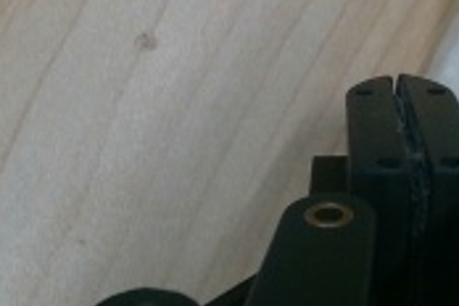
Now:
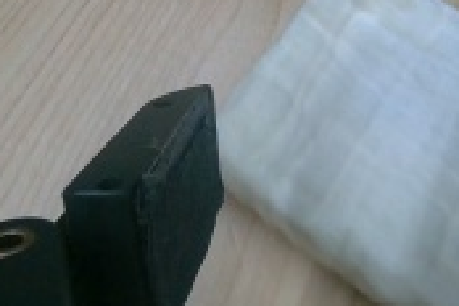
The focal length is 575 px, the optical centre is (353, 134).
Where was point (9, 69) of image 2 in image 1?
out of view
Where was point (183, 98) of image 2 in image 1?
on the gripper
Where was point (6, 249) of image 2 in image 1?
on the gripper
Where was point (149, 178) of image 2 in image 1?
on the gripper
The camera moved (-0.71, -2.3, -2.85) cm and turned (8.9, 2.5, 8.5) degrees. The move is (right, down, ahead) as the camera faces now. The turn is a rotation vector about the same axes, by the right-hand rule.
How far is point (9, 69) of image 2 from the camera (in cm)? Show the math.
Match in image 1: out of view, so can't triangulate
Estimated depth ≈ 16.3 cm
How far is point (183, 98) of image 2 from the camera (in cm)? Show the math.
Match in image 1: it moves with the camera, so can't triangulate
Estimated depth ≈ 9.4 cm
